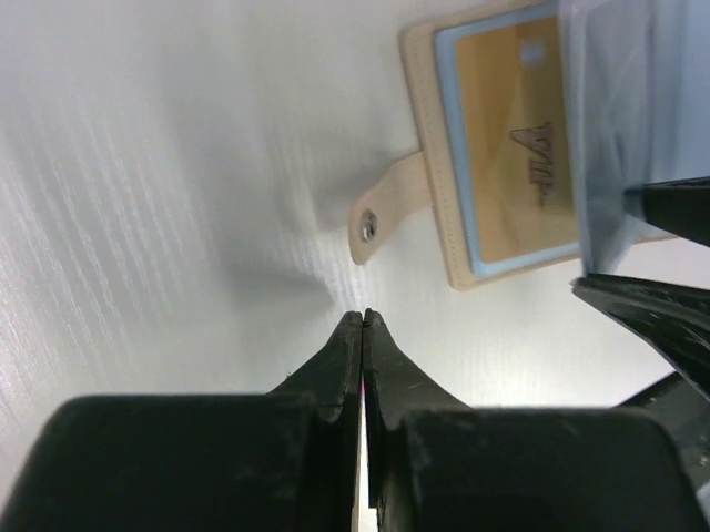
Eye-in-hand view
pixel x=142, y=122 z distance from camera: 12 cm
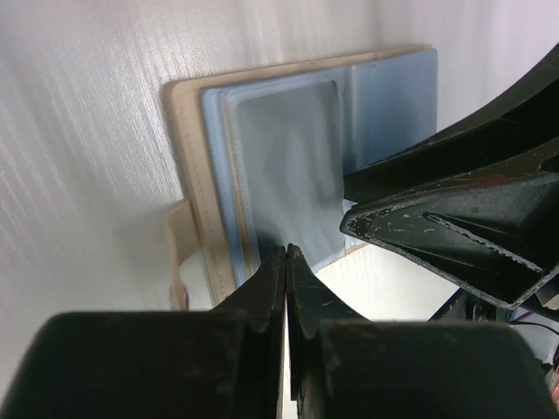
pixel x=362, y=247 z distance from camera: 20 cm
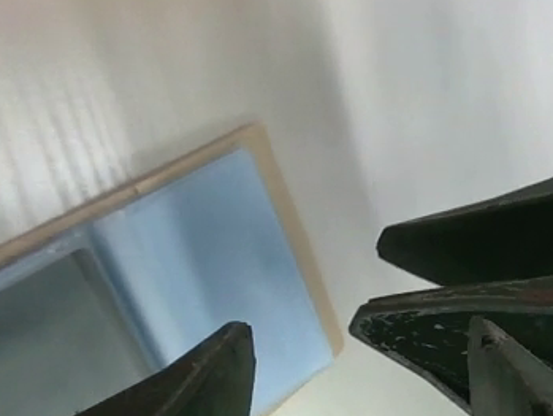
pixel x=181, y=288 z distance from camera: 22 cm
